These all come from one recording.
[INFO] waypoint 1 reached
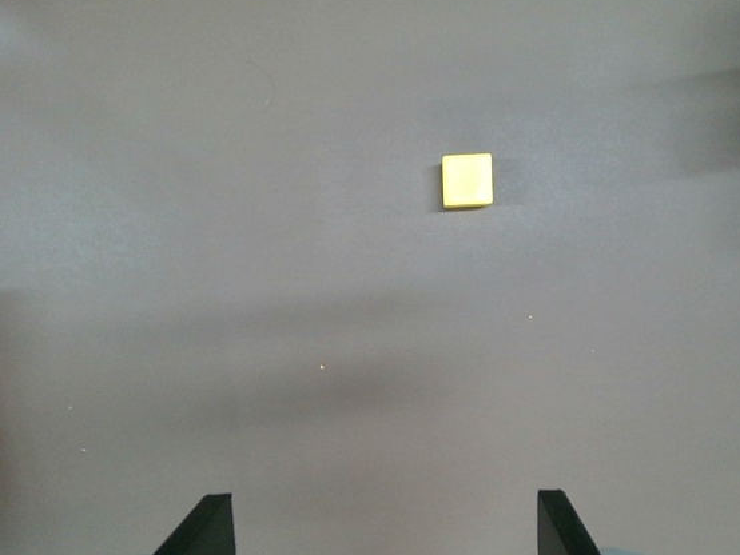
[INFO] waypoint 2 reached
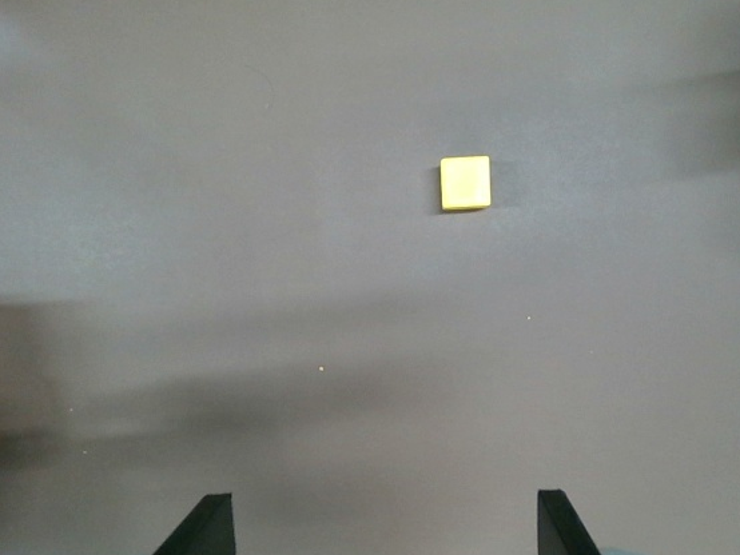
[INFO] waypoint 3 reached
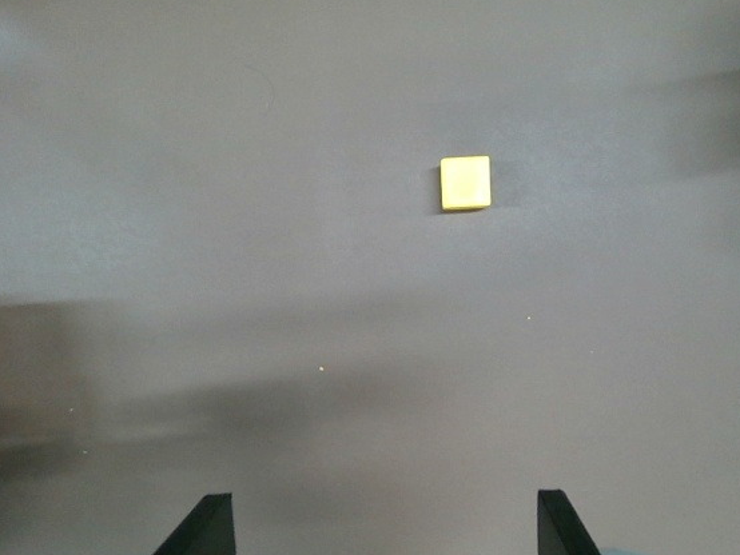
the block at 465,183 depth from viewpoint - 20.3 inches
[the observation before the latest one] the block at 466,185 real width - 2.0 inches
